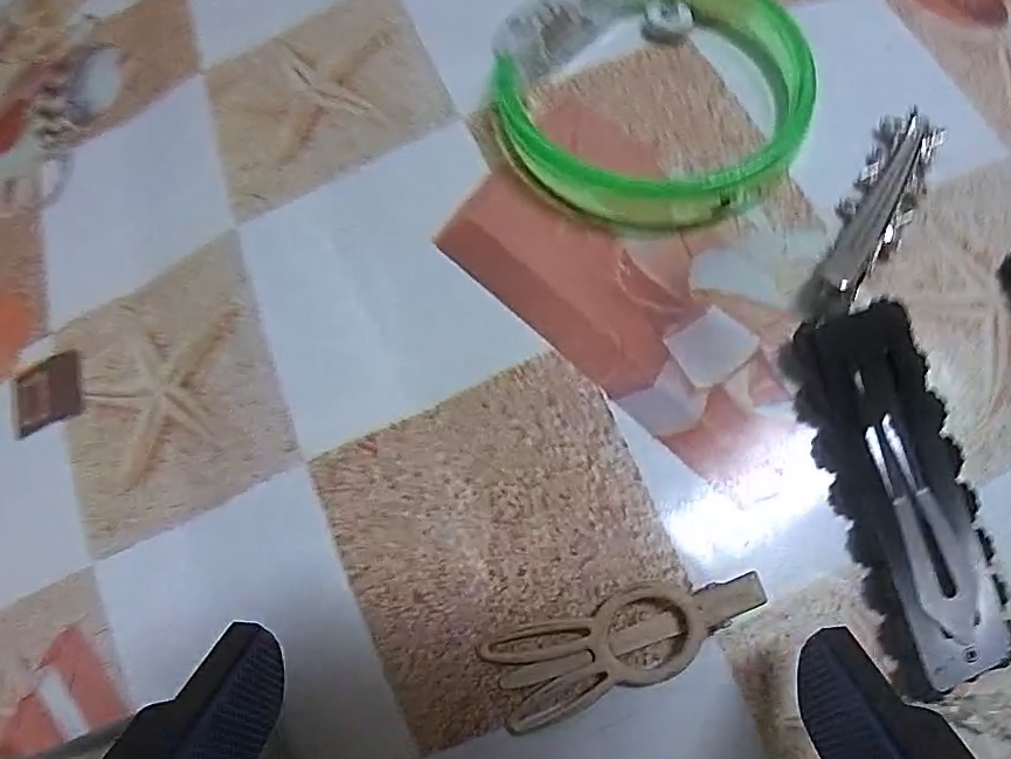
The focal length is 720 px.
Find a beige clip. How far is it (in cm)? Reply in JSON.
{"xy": [563, 662], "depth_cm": 13.5}
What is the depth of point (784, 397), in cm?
14.3
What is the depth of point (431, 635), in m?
0.139
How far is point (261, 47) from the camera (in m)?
0.182
